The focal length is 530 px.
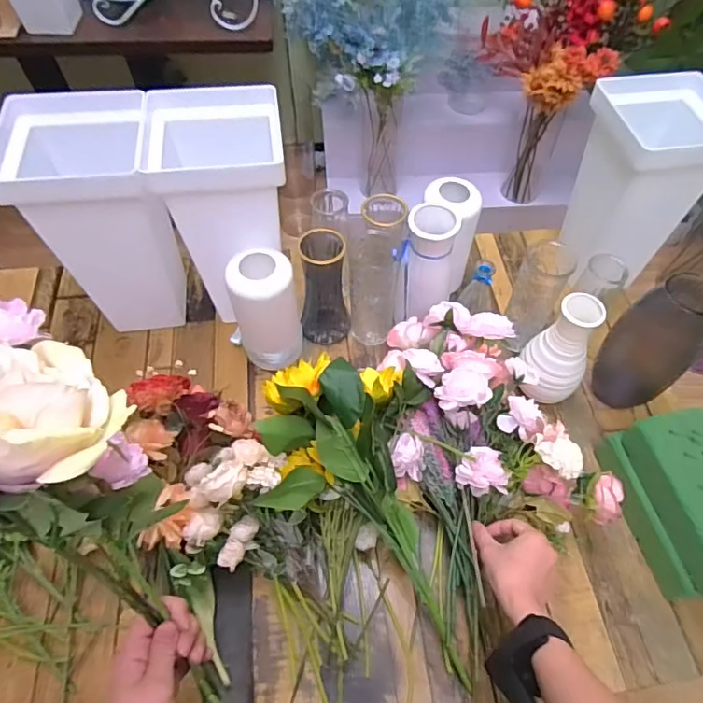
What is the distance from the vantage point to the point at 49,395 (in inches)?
10.93

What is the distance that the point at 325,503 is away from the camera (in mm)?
690

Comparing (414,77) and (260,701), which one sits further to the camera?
(414,77)

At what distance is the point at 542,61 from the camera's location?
155.5 cm

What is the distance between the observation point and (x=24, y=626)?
658 mm

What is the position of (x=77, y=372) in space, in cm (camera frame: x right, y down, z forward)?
(-14.8, 1.2, 29.8)

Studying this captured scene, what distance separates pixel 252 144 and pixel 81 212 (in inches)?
9.77

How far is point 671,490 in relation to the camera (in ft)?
2.11

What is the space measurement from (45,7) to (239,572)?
4.830 ft

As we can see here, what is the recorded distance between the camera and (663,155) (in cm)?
71.9

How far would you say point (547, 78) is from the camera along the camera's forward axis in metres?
1.53

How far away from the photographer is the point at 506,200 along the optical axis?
1.96m

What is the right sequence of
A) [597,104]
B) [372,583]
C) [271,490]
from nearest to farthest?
1. [271,490]
2. [372,583]
3. [597,104]

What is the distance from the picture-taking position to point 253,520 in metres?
0.64

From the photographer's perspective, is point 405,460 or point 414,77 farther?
point 414,77

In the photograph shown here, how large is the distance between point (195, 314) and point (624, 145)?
73.1 cm

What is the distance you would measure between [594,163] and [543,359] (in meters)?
0.33

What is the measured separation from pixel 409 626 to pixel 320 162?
1.83m

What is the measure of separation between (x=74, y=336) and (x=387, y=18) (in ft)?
4.10

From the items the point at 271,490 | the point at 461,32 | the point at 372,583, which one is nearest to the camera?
the point at 271,490

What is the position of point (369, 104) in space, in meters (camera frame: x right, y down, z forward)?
(0.059, -0.759, 1.649)

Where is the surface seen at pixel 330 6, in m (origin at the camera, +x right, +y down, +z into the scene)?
(-0.051, -0.930, 1.459)
